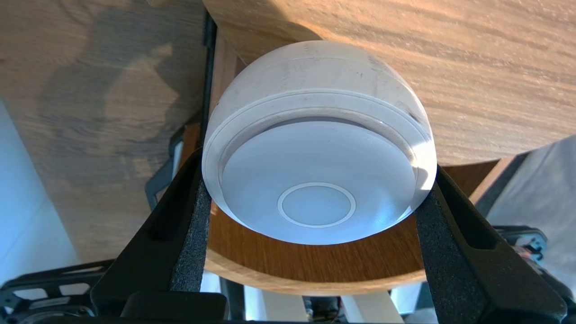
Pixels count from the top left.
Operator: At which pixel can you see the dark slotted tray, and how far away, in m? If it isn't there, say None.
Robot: None
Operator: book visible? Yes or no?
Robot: no
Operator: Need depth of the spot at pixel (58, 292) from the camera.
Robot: roughly 0.378 meters
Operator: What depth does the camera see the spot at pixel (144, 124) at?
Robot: roughly 0.778 meters
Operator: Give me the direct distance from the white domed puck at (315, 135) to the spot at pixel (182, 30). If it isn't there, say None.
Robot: roughly 0.704 meters
